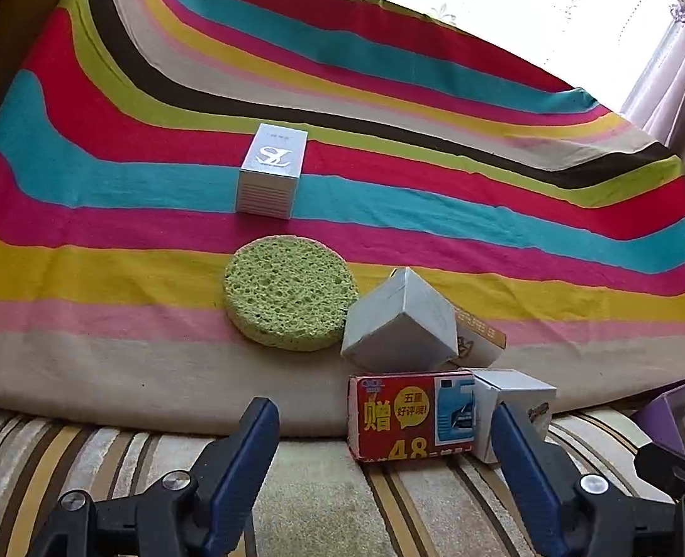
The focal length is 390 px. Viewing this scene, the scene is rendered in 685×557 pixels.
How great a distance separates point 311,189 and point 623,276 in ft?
1.231

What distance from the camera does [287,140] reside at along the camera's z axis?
0.945 feet

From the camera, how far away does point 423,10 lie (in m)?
0.559

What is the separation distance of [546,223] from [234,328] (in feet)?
1.194

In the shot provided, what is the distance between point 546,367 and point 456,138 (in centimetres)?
36.8

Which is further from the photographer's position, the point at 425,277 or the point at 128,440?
the point at 425,277

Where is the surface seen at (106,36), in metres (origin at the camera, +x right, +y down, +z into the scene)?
(-0.236, -0.237, 0.272)

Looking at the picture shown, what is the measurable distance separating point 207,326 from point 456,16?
0.672 m

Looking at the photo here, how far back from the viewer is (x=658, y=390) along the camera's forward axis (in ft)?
0.884

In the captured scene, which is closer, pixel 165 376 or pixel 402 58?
pixel 165 376

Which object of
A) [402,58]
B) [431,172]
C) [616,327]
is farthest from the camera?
[402,58]

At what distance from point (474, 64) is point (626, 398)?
593 millimetres

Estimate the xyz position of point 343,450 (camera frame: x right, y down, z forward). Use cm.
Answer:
(-0.1, 8.2, 17.2)

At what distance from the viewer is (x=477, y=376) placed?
0.592 feet

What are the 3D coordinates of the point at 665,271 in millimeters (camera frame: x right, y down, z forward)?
(469, -19, 424)

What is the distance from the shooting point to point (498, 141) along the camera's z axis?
560 mm

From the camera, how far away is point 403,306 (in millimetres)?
166

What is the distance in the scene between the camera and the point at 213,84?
40.4 centimetres

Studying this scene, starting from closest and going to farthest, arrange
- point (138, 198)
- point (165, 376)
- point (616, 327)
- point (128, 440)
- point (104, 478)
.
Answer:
point (104, 478) → point (128, 440) → point (165, 376) → point (138, 198) → point (616, 327)

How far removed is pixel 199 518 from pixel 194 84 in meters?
0.444

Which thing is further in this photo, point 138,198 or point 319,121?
point 319,121

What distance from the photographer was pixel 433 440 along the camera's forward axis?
162mm

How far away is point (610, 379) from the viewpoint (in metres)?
0.252
